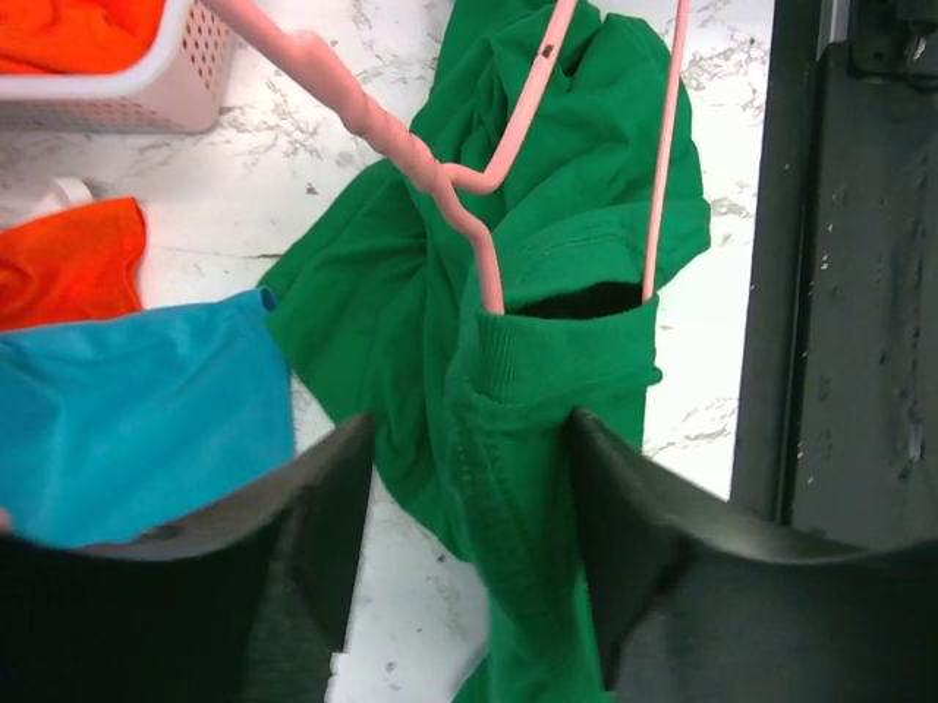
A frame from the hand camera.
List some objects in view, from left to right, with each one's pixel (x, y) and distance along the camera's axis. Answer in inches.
- orange cloth: [79, 264]; 16.0 in
- blue cloth: [119, 429]; 15.1 in
- white plastic basket: [178, 87]; 14.1 in

